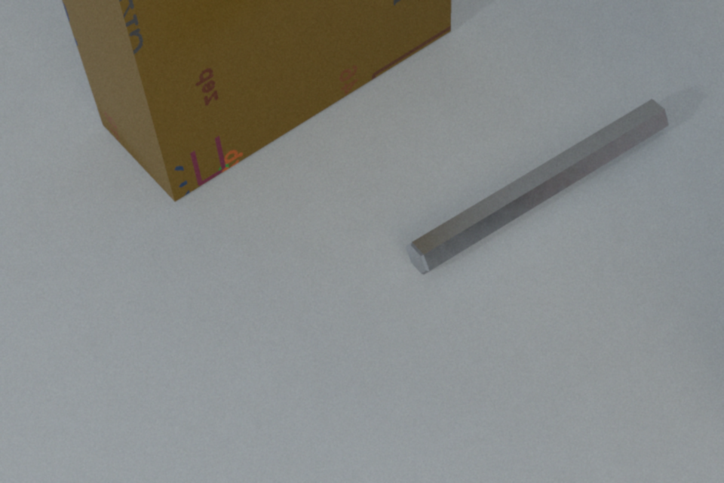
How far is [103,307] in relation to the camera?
0.291 meters

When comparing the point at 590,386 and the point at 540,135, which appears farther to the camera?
the point at 540,135

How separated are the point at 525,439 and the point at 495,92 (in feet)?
0.349

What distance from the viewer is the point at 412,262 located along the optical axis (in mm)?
293

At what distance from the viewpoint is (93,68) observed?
0.301 metres

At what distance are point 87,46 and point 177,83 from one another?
0.097ft

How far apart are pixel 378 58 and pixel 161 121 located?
0.070 m

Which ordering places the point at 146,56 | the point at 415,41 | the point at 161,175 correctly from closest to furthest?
the point at 146,56, the point at 161,175, the point at 415,41

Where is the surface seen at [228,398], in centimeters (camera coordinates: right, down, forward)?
(-3.1, 3.6, 27.4)

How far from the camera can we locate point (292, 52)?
0.302 m

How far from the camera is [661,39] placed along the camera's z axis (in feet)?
1.106

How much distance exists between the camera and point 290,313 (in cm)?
28.7

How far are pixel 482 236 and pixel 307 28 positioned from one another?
69 mm

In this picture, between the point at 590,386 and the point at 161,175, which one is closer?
the point at 590,386

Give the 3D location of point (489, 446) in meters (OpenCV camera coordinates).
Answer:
(0.028, 0.045, 0.263)

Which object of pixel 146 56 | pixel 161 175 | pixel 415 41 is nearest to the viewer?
pixel 146 56

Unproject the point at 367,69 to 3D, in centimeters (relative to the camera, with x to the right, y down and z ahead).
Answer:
(0.2, -4.7, 32.7)

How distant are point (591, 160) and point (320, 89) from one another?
0.244 ft

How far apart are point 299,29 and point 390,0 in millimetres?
30

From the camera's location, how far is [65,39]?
349mm

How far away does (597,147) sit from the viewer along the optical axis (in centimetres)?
30.3

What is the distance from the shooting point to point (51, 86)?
33.8cm

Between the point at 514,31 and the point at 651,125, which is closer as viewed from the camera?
the point at 651,125
